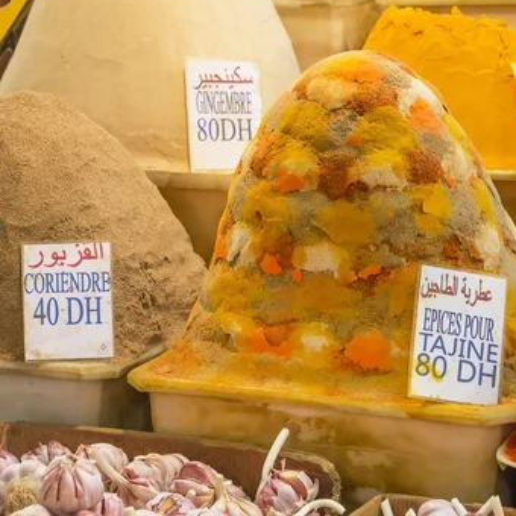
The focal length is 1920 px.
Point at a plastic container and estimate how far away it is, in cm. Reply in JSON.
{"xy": [349, 434], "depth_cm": 167.8}
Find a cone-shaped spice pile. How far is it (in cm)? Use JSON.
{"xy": [349, 246], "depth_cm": 169.7}
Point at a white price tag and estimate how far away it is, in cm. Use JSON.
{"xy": [457, 337], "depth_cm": 167.1}
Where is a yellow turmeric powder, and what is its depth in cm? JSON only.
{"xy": [483, 78], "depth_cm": 198.6}
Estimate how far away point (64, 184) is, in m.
1.862
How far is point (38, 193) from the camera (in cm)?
184.5
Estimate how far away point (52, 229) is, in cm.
183.4
